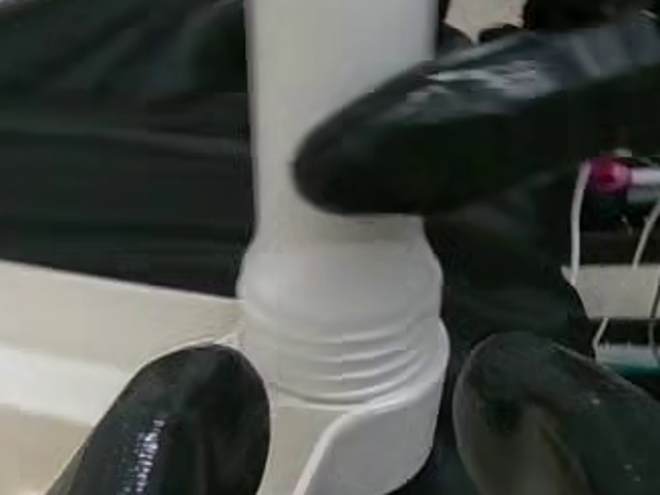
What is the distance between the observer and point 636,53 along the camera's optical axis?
16.6 centimetres

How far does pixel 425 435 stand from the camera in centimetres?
22.1

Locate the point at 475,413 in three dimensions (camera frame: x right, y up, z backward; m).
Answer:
(0.016, -0.019, -0.092)

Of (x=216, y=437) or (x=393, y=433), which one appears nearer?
(x=216, y=437)

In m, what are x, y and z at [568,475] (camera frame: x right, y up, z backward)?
(0.021, -0.020, -0.071)

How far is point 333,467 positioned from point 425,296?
4.9 centimetres

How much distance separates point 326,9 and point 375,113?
0.084 ft

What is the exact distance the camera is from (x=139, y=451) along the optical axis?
0.225 ft

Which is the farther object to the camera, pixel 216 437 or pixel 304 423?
pixel 304 423

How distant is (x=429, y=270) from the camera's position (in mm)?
209

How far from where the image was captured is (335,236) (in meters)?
0.192

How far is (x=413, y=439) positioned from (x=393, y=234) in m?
0.059

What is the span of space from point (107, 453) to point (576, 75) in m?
0.125

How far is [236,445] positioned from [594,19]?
0.141m

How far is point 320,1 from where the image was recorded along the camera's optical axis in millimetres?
166

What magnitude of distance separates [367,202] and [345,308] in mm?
43

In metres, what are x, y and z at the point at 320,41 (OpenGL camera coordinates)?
(-0.002, 0.041, -0.169)

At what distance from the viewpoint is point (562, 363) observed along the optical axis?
84 millimetres

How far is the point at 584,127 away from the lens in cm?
16.5

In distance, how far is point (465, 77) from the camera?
0.520ft
